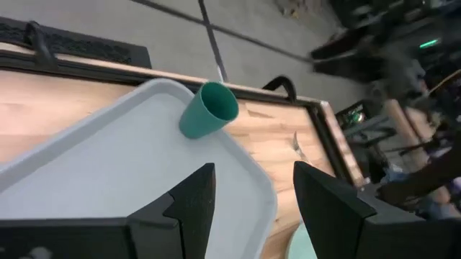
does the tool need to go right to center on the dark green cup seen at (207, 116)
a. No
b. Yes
a
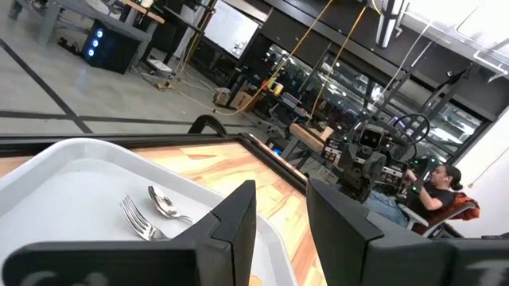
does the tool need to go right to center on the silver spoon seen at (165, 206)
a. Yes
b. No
b
